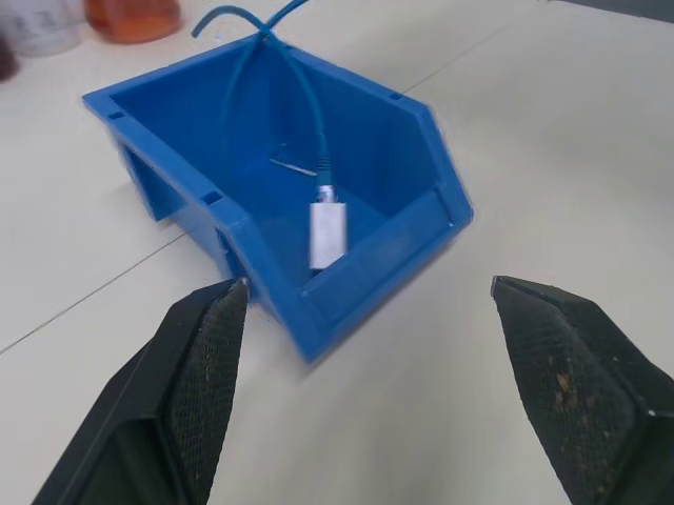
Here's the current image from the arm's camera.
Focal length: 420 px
[INFO] pixel [126, 249] z distance from camera: 0.274 m
[INFO] direct distance pixel [336, 233]–pixel [126, 249]: 0.144 m
[INFO] pixel [115, 317] distance from pixel [339, 80]: 0.190 m
[INFO] estimated depth of pixel [488, 34]: 0.490 m
[INFO] lens-to-pixel [339, 80] distance: 0.239 m
